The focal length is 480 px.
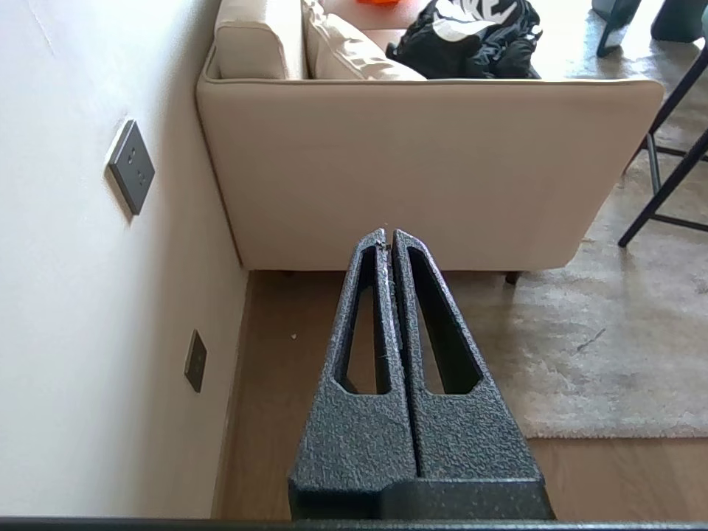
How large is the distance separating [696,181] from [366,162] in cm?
137.3

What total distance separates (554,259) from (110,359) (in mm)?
1047

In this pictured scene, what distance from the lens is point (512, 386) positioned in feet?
3.94

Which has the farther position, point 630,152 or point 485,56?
point 485,56

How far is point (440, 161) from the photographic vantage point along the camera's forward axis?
958 mm

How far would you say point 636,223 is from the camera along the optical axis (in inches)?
56.21

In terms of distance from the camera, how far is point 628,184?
65.30 inches

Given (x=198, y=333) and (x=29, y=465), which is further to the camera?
(x=198, y=333)

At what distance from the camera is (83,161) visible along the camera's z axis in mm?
478

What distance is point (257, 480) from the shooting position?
106.3cm

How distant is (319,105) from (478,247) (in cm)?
53.7

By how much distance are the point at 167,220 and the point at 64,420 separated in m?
0.34

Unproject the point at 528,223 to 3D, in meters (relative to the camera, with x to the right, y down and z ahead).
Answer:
(0.399, -0.096, 1.107)

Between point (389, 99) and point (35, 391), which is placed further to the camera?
point (389, 99)

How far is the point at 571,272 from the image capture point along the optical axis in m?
1.43

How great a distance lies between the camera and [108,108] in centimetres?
53.1

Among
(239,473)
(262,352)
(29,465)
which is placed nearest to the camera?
(29,465)

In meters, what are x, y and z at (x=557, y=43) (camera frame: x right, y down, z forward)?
(0.959, -1.042, 2.280)

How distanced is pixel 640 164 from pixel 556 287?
695mm

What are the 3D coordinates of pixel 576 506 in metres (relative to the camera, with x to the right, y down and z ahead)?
(0.488, 0.529, 1.044)

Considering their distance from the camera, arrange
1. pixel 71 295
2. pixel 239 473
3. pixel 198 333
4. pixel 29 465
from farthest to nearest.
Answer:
pixel 239 473 > pixel 198 333 > pixel 71 295 > pixel 29 465

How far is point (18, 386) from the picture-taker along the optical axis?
1.244 ft

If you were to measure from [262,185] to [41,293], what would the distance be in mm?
625
